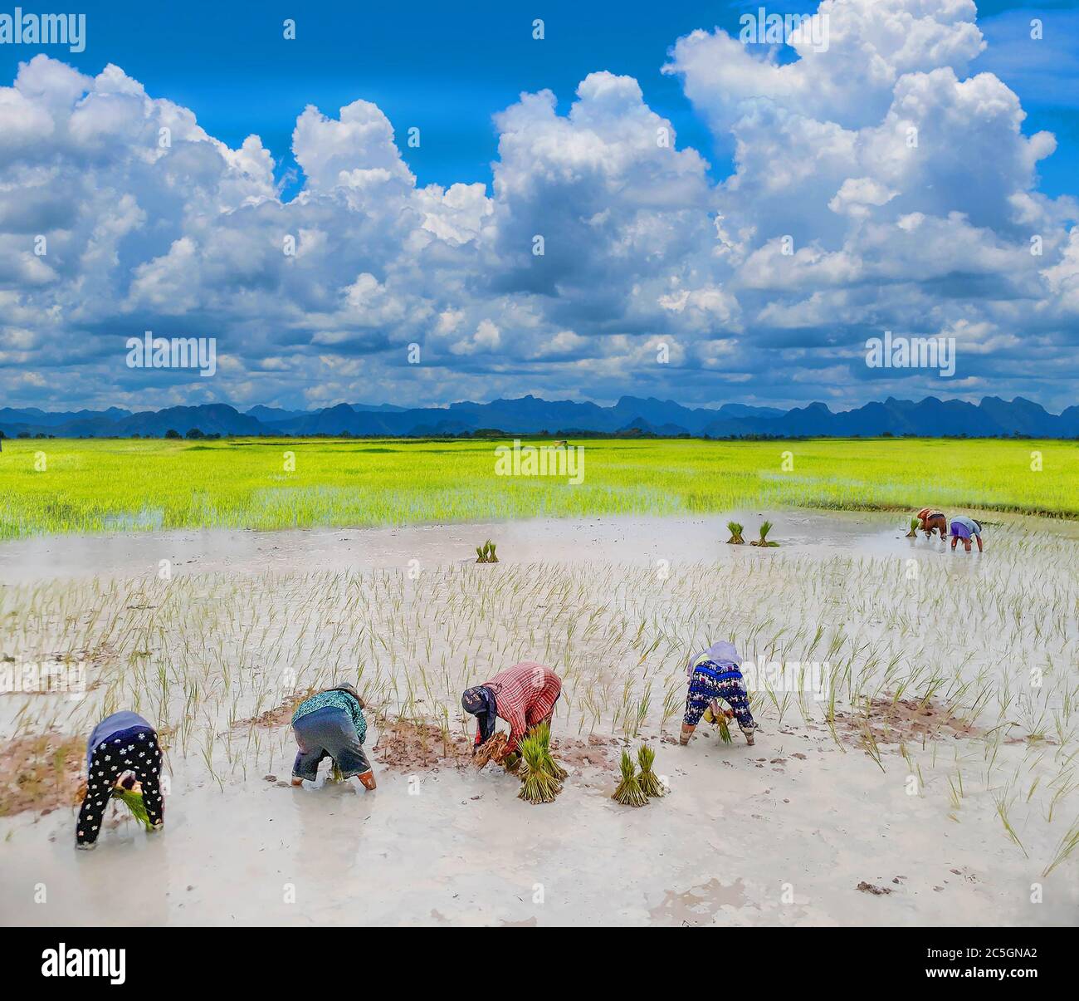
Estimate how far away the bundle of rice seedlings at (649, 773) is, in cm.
507.8
